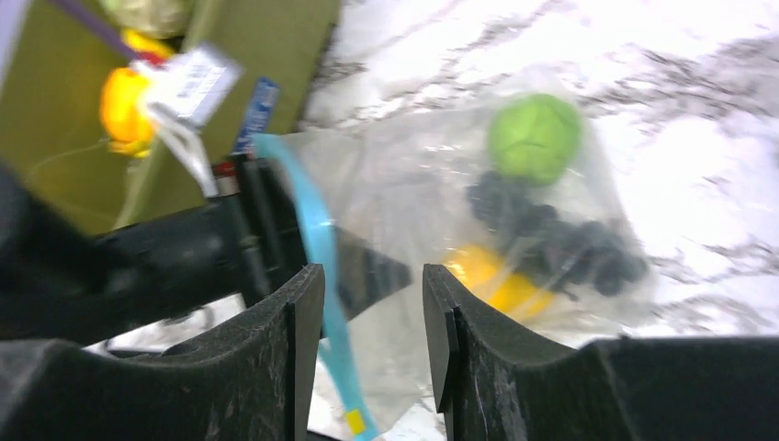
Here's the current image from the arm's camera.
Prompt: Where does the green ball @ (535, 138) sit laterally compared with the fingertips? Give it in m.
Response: 0.109 m right

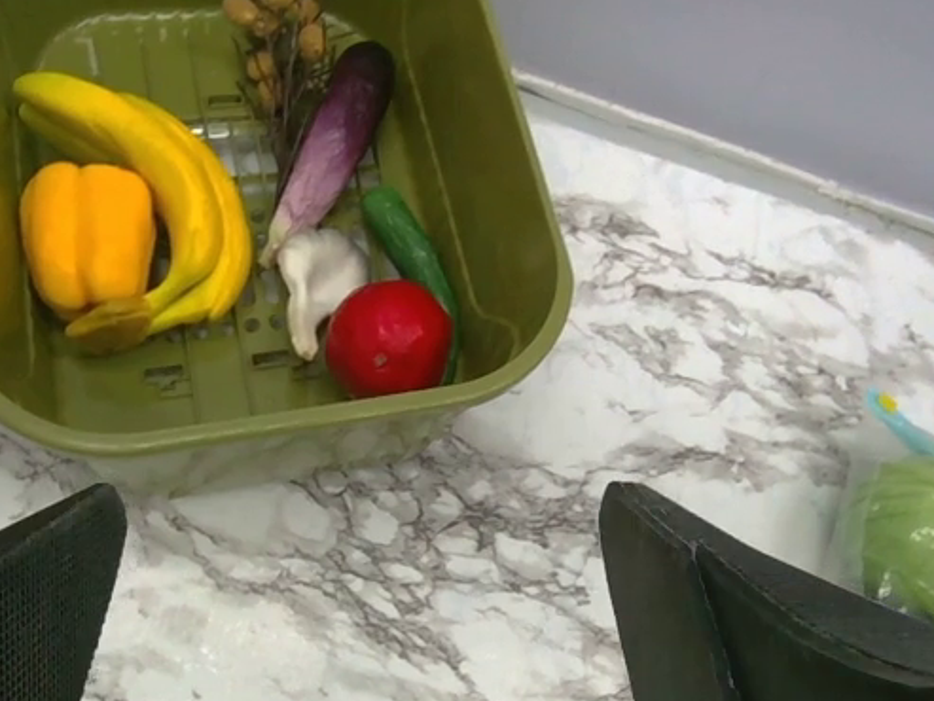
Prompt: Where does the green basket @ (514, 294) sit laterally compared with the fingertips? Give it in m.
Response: 0.069 m right

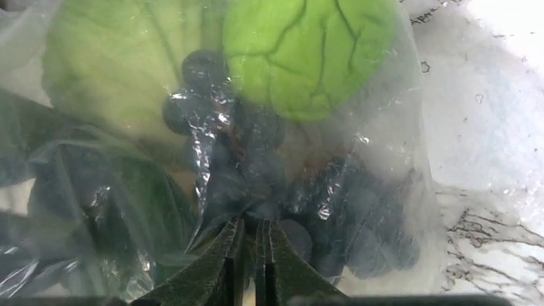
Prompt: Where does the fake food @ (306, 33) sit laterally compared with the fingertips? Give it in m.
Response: 0.021 m right

